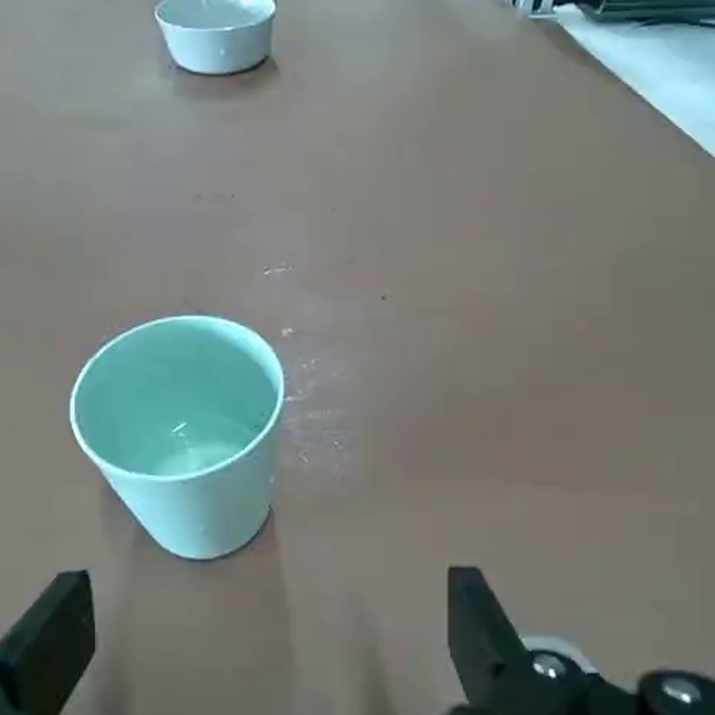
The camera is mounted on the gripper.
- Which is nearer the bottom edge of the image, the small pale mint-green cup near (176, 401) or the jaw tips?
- The jaw tips are closer to the bottom edge than the small pale mint-green cup near (176, 401).
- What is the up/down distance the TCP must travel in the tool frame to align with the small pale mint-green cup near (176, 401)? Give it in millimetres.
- Moving 23 mm up aligns it.
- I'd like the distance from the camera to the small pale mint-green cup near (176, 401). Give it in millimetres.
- Approximately 272 mm.
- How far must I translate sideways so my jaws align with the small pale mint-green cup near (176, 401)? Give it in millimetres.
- For the small pale mint-green cup near (176, 401): 51 mm to the left.
